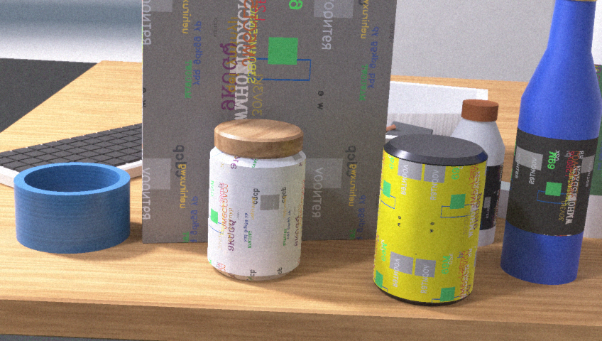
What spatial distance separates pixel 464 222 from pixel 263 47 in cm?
20.8

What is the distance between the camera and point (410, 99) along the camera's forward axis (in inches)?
41.17

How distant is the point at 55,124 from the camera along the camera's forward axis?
1062 millimetres

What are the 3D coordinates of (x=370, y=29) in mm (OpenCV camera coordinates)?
(56, -112, 678)

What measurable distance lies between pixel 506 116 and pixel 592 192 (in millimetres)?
511

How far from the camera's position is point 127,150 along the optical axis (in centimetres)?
89.9

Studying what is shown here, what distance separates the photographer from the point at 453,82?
1519mm

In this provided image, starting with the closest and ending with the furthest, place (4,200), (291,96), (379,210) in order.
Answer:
(379,210)
(291,96)
(4,200)

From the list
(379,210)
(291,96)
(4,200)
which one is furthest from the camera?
(4,200)

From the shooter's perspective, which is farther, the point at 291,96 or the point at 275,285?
the point at 291,96

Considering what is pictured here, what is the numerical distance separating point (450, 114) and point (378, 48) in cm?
25.5

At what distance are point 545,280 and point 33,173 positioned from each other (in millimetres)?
421

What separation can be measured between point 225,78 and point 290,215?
0.407 ft

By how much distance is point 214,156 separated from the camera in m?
0.623

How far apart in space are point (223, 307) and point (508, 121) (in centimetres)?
74.5

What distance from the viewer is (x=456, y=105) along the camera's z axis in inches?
40.78

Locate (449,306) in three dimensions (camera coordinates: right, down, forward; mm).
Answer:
(106, 97, 609)

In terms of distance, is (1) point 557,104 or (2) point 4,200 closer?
(1) point 557,104

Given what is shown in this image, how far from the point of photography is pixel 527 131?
639mm

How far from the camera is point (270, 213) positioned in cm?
61.5

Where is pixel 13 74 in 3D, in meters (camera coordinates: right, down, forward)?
(-1.598, -0.535, 4.742)

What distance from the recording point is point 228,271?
63.0cm

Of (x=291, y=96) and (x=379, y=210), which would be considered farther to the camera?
(x=291, y=96)
